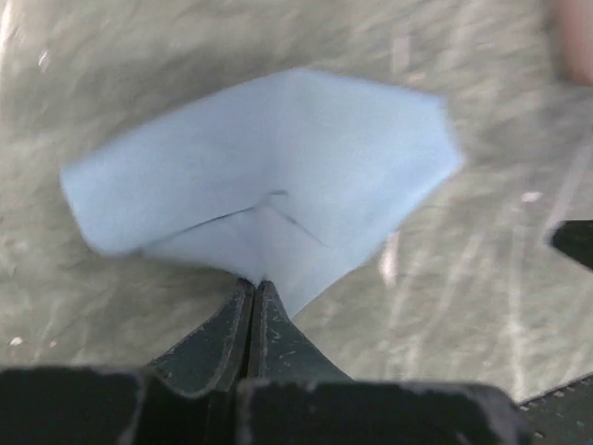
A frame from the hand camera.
As seen in the photo, which lies farther from the camera: the spot at (49, 88) or the spot at (234, 48)? Format: JSON -> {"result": "spot at (234, 48)"}
Depth to the spot at (316, 397), please. I need it in cm. Format: JSON -> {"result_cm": 3.3}
Depth check: which is nearer the camera, the spot at (53, 34) or the spot at (583, 355)? Format: JSON -> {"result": "spot at (53, 34)"}
